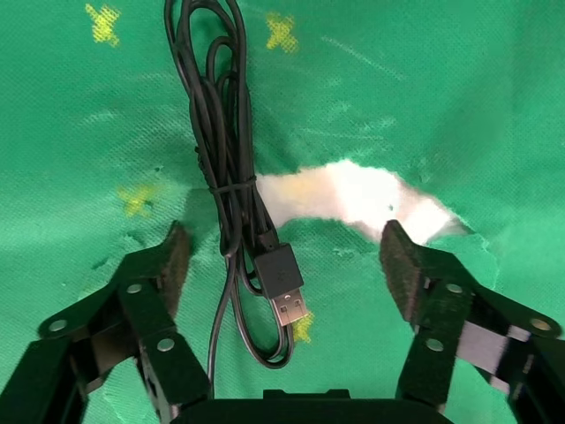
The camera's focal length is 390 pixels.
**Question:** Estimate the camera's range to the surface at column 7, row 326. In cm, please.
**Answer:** Roughly 16.1 centimetres

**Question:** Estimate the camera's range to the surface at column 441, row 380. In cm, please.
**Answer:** Roughly 8.0 centimetres

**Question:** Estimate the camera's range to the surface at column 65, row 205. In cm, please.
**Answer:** Roughly 15.5 centimetres

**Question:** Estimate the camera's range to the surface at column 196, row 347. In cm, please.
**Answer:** Roughly 17.2 centimetres

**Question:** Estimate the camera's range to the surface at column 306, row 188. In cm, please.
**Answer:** Roughly 16.4 centimetres

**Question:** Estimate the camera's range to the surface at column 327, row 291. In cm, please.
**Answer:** Roughly 17.4 centimetres

